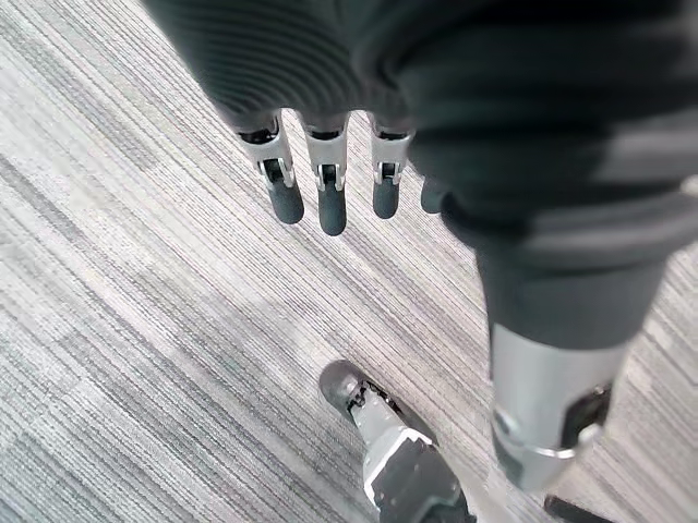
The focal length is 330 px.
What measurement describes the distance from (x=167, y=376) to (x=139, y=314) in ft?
0.30

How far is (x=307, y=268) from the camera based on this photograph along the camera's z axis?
486 millimetres

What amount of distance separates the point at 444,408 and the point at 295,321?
249mm

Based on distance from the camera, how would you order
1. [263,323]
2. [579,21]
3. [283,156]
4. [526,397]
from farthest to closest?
[263,323] → [283,156] → [526,397] → [579,21]

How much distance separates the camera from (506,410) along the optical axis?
6.9 centimetres

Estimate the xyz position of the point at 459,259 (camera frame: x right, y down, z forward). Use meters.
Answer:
(0.164, -0.018, 0.533)

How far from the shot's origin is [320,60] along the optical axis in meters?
0.06

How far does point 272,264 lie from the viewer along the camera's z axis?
0.48 metres

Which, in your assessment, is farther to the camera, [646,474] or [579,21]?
[646,474]

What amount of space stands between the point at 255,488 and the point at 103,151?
499 mm

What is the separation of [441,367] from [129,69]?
63.3cm

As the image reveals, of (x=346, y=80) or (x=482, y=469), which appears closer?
(x=346, y=80)

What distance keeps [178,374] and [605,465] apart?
0.64m

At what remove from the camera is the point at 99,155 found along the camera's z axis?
0.45m

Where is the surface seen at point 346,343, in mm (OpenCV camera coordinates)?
(-18, 105, 472)

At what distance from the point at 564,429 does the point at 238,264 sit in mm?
461

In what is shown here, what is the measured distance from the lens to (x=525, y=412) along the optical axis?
65mm

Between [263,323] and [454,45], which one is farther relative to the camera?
[263,323]

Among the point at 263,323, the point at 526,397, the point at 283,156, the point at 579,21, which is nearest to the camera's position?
the point at 579,21

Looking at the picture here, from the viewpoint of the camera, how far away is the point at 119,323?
16.86 inches

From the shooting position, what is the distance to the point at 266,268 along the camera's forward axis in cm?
47.6

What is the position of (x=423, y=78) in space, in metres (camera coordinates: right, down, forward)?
(0.010, -0.030, 0.051)

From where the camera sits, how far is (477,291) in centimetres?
52.8
